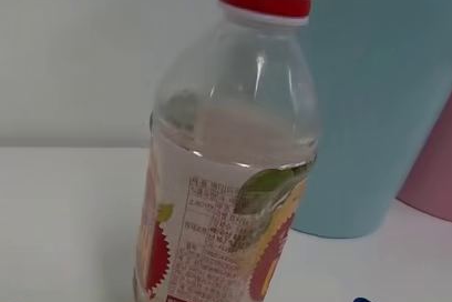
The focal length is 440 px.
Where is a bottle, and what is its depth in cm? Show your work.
Location: (223, 202)
Endpoints: (149, 156), (307, 177)
Apparent span = √((307 - 149)² + (177 - 156)²) = 159 px
True span ≈ 6.2 cm
Distance = focal length × true span / apparent span = 440 × 6.2 / 159 = 17.2 cm
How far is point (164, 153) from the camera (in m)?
0.16
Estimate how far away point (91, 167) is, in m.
0.39
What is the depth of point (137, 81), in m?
0.41
